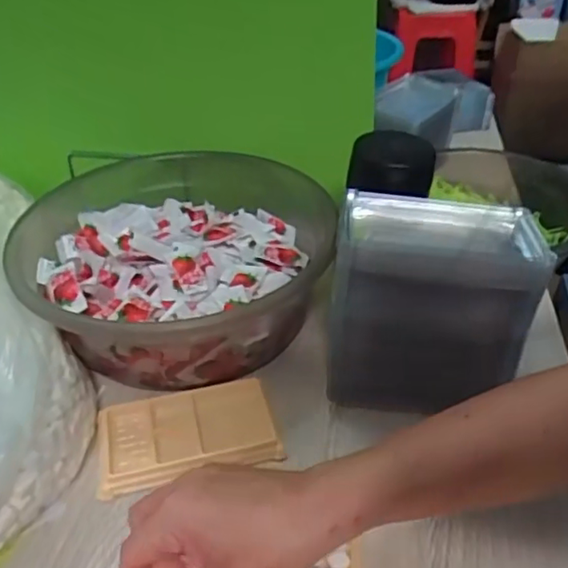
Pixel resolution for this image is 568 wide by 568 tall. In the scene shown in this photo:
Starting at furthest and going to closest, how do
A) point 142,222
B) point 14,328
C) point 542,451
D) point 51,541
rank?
point 142,222 > point 14,328 > point 51,541 > point 542,451

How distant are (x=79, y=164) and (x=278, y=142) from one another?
27.9 centimetres

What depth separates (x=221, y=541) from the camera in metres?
0.310

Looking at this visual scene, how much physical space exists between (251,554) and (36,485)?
0.177m

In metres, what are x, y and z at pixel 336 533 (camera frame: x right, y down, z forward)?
(0.028, 0.132, 0.313)

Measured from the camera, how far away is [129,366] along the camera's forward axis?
18.66 inches

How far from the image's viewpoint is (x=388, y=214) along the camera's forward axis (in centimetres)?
45.1

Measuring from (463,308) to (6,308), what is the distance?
1.131ft

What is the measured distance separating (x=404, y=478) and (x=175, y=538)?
0.128 m

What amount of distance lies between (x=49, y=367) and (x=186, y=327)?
0.376 ft

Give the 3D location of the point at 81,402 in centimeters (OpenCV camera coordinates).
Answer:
(-16.0, 9.4, 46.6)

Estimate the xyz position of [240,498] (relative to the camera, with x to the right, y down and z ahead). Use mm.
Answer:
(-23, 116, 320)

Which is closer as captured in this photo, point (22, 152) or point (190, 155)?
point (190, 155)

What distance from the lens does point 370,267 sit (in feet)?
1.321

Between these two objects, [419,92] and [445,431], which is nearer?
[445,431]

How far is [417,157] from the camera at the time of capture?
473 millimetres

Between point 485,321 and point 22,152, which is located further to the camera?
point 22,152

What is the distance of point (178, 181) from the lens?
2.161 feet

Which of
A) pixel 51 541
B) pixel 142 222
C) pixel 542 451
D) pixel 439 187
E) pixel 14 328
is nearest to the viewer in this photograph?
pixel 542 451

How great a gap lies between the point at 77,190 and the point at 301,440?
0.389 m

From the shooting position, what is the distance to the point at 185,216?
2.137 ft

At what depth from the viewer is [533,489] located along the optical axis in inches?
14.22

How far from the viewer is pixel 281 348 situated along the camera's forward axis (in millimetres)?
528
